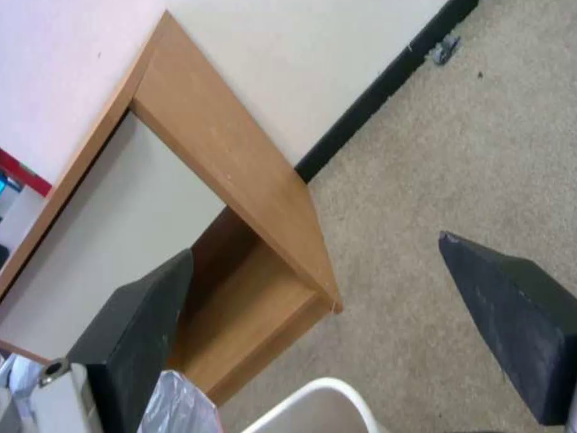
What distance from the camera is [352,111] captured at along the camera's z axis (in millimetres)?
791

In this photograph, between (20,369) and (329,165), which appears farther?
(20,369)

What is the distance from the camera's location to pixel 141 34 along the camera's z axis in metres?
0.615

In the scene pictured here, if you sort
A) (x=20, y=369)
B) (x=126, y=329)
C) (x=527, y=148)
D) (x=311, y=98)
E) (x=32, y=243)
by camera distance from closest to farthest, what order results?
(x=126, y=329) < (x=32, y=243) < (x=527, y=148) < (x=311, y=98) < (x=20, y=369)

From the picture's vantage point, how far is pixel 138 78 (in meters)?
0.377

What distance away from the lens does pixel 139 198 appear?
40.7 centimetres

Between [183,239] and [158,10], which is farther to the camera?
[158,10]

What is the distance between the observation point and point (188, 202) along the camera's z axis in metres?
0.427

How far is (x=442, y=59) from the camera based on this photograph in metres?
0.725

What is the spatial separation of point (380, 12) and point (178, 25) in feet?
1.462

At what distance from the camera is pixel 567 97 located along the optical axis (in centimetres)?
50.0

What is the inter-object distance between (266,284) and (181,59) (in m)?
0.369

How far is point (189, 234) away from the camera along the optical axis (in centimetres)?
45.1

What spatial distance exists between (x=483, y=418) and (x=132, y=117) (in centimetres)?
52.0

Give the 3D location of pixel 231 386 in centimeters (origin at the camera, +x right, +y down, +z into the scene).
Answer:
(-12.7, 28.4, 67.7)

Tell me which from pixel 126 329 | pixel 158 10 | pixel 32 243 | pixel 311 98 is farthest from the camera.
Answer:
pixel 311 98

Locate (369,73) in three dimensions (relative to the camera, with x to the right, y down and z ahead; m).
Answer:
(0.203, -0.268, 0.758)

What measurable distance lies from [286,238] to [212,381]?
0.305m

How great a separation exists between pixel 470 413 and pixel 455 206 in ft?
0.869

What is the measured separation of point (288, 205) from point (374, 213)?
7.52 inches

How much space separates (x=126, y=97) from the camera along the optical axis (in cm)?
33.9

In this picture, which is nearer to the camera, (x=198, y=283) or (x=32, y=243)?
(x=32, y=243)

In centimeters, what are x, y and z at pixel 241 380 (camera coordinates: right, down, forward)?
(-10.5, 27.3, 67.4)
